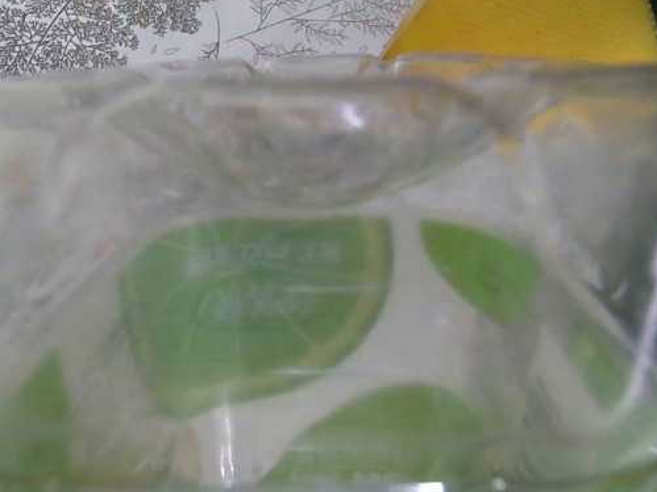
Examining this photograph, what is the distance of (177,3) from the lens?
299 millimetres

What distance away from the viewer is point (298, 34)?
13.08 inches

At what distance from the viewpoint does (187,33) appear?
298 millimetres

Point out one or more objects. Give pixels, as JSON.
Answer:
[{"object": "clear green-labelled bottle", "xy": [290, 315]}]

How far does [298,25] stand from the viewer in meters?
0.333

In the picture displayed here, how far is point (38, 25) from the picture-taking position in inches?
10.34

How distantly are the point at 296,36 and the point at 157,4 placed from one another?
86mm

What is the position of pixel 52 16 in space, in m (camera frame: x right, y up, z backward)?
(-0.145, 0.120, -0.267)

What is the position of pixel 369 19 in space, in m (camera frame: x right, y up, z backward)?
(0.028, 0.157, -0.360)

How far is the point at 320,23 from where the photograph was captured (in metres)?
0.341

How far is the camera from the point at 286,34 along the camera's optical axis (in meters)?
0.328

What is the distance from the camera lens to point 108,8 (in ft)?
0.920
